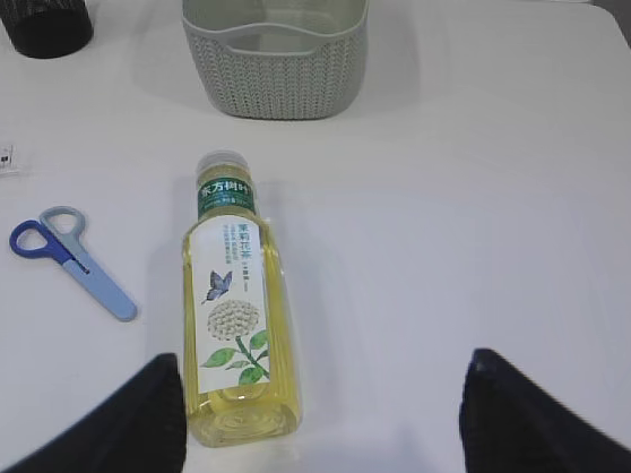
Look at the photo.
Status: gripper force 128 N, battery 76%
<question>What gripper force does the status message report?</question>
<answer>The reported gripper force is 128 N.</answer>
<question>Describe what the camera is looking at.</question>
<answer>A white tabletop holds a few everyday items, including a clear bottle of yellowish drink lying on its side and a pair of scissors with a blue cover. A grey basket and a dark round object are at the far edge. Two dark gripper fingers reach in from the bottom of the view.</answer>
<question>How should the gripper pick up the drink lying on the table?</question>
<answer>Grip across its middle, gently.</answer>
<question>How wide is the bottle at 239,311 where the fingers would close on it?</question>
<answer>Approx. 2.4 inches.</answer>
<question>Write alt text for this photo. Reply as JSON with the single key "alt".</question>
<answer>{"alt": "Robot gripper over a white table with a bottled drink, scissors and a grey basket"}</answer>
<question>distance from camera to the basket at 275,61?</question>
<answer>Approx. 17.3 inches.</answer>
